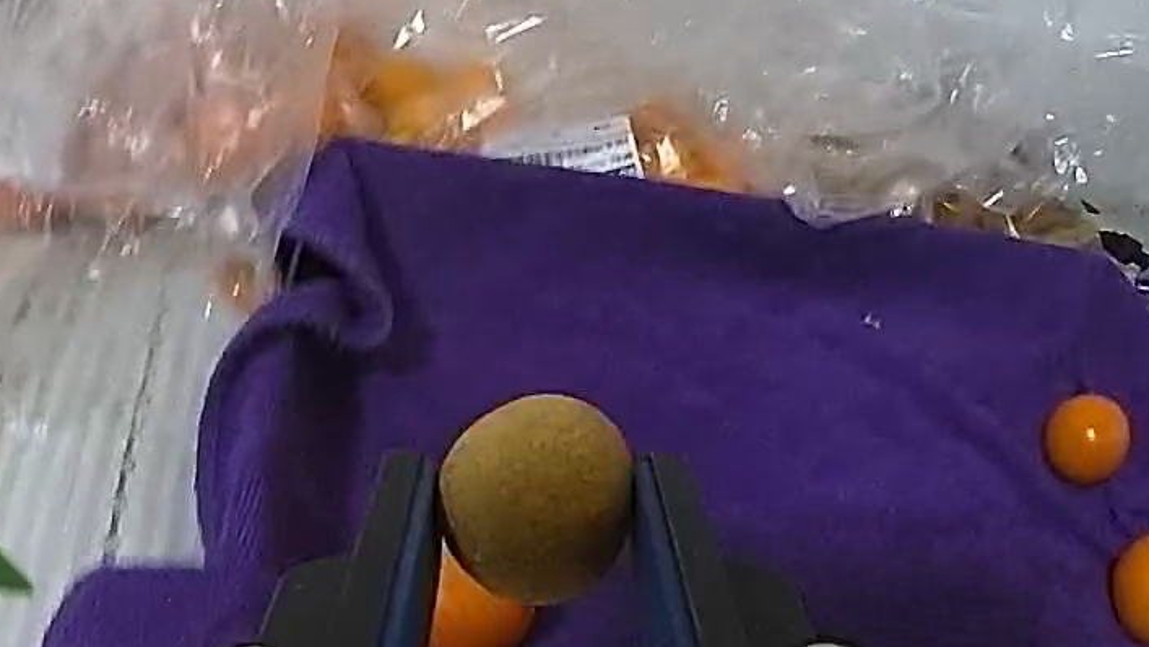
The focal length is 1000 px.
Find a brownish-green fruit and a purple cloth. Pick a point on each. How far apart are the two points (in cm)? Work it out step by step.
Brownish-green fruit: at (533, 481), depth ~ 11.0 cm
Purple cloth: at (858, 387), depth ~ 33.0 cm
Difference across the image ~ 11.5 cm
Depth difference = 33.0 - 11.0 = 22.0 cm
Distance = sqrt(difference across the image**2 + depth difference**2) = sqrt(11.5**2 + 22.0**2) = 24.8 cm
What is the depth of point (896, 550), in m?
0.27
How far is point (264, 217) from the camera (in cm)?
29.8
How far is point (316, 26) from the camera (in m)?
0.34
